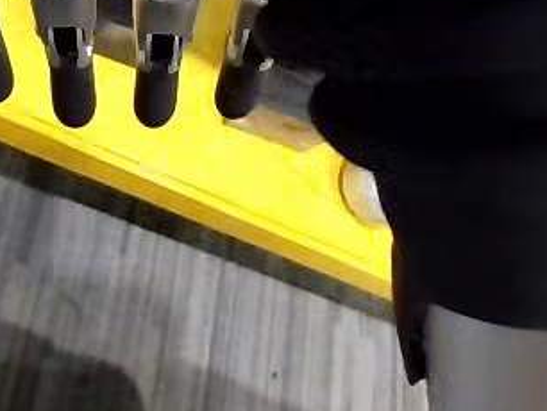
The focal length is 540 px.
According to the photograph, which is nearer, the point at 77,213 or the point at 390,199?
the point at 390,199

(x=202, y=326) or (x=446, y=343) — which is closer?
(x=446, y=343)

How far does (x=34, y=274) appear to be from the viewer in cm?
55.2

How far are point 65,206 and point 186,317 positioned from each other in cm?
20.2

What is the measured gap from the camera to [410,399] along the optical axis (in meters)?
0.880

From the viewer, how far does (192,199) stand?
0.466 m

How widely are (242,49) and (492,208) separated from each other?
102 mm

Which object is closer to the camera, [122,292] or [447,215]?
[447,215]

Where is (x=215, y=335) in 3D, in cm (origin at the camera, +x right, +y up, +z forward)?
(-7.6, -16.4, 68.1)

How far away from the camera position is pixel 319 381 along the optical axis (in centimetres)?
77.2

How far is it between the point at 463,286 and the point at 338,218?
49.0 centimetres

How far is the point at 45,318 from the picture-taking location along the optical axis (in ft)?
1.805

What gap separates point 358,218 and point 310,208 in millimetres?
63

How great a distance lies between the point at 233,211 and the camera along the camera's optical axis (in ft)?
1.598

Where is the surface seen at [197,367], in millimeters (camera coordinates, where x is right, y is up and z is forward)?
(-95, -198, 656)

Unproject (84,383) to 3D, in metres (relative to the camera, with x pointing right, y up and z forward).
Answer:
(-0.204, -0.193, 0.561)

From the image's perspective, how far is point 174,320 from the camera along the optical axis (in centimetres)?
64.9

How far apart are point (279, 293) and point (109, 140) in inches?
16.01

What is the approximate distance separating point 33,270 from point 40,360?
9.4 cm

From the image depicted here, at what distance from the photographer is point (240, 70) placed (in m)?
0.163

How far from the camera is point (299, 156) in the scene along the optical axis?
544 mm
